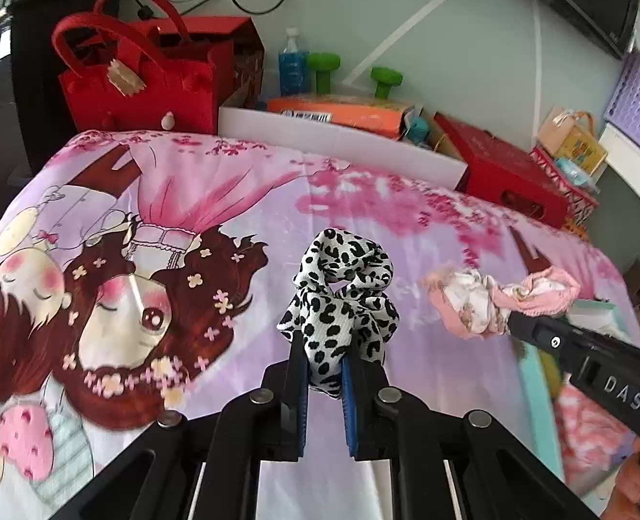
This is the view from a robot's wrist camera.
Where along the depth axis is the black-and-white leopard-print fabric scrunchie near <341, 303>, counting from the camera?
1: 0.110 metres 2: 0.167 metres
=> 1
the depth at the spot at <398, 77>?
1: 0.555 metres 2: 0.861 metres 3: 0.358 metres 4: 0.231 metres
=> 1
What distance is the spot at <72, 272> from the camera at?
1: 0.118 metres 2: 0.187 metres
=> 2
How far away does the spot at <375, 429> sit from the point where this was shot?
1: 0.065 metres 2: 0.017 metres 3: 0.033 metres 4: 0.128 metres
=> 1
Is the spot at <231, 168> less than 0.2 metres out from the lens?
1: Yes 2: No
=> 2
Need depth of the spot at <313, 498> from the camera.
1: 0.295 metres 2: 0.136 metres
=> 2
